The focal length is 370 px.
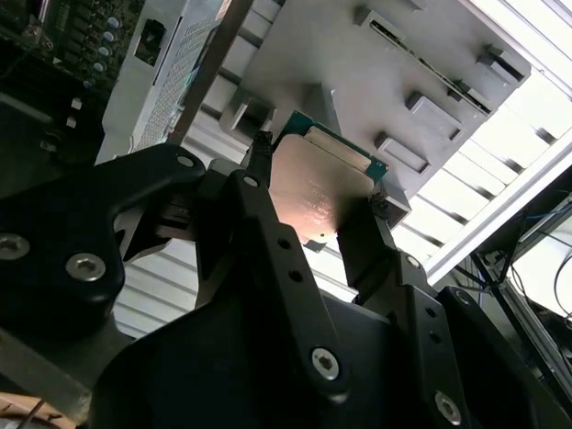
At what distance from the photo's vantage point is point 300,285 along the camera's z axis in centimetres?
7.6

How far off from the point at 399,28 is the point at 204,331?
32.2 centimetres

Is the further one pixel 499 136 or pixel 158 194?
pixel 499 136

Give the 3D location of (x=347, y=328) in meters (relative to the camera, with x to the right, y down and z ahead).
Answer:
(0.014, 0.025, 0.081)

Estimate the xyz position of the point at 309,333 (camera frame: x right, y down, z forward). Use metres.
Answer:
(0.004, 0.021, 0.066)

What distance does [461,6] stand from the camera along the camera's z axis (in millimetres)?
298

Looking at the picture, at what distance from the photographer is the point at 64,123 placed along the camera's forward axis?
33.4 cm

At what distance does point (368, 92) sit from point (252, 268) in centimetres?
29.8

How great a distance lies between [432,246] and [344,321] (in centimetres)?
39.9

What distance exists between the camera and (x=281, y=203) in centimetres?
15.0

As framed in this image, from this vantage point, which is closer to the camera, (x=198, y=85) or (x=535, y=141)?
(x=198, y=85)

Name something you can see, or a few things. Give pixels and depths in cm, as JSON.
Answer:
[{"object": "cpu", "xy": [318, 189], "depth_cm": 14.6}]

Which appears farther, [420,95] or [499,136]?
[499,136]

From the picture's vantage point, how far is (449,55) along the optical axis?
1.045 feet

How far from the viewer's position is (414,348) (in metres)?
0.08

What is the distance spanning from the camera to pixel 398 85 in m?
0.33

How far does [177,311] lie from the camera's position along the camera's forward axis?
521 mm

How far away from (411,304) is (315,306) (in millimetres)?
32
